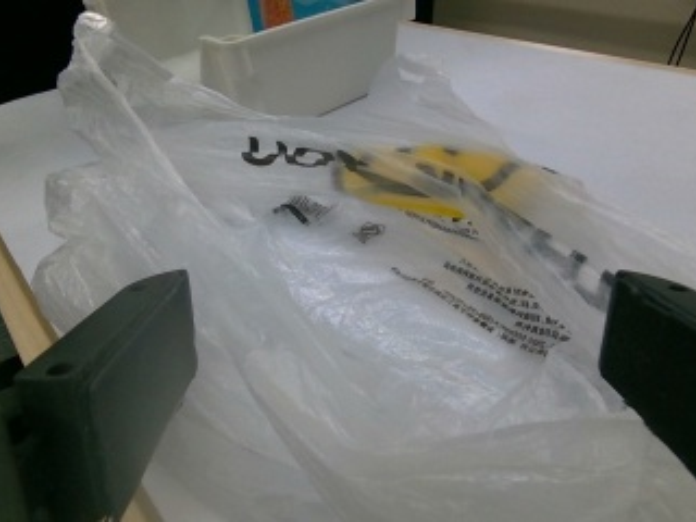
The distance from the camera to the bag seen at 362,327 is 8 in.
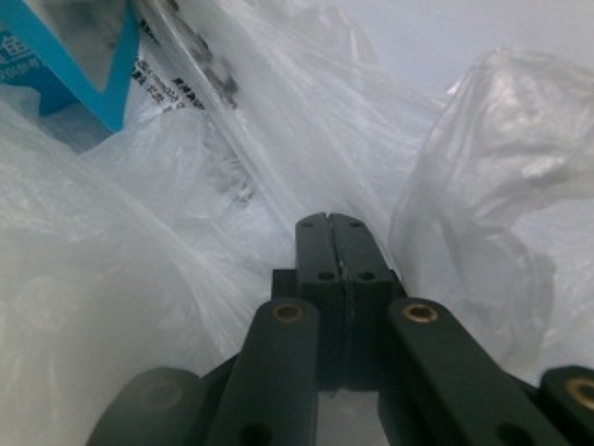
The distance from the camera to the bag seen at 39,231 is 4 in.
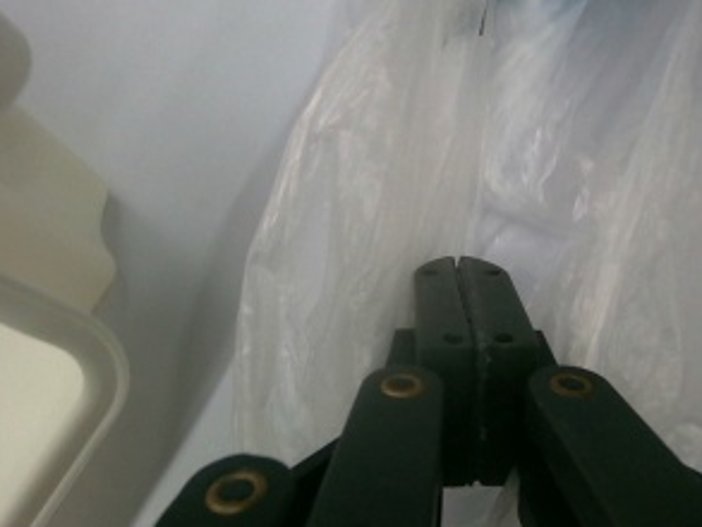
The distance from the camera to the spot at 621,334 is 4 in.
